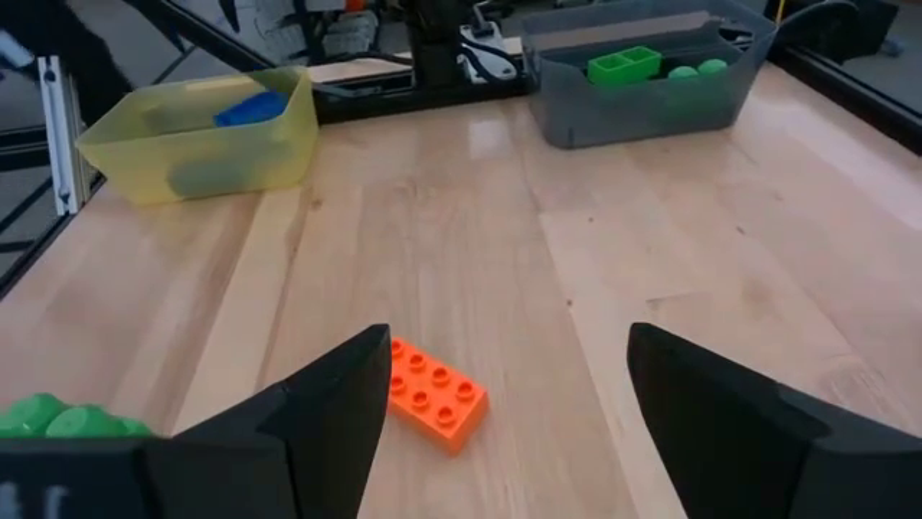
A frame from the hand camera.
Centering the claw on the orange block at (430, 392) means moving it 2.6 cm to the left and 8.5 cm down.
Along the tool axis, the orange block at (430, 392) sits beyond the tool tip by 9.8 cm.
